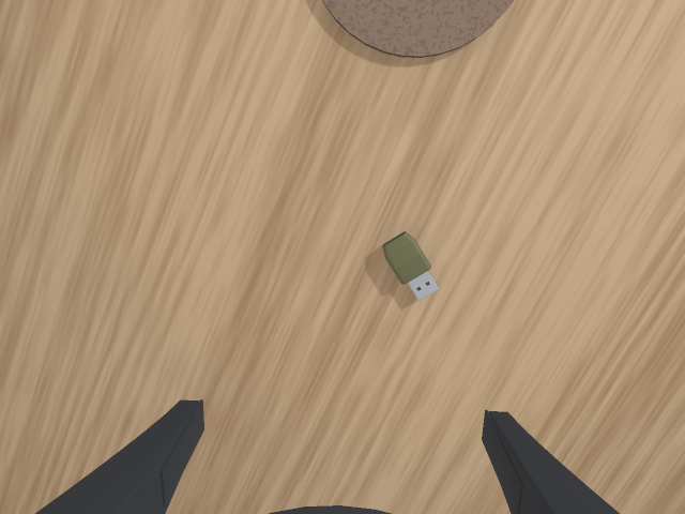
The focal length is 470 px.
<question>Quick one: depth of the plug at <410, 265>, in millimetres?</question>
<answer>237</answer>
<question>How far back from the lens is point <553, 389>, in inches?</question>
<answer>10.1</answer>
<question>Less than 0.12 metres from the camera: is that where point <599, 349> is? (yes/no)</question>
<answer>no</answer>
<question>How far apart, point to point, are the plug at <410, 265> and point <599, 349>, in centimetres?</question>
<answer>11.4</answer>
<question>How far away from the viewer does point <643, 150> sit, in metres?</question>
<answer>0.228</answer>
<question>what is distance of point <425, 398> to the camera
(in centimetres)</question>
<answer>26.3</answer>
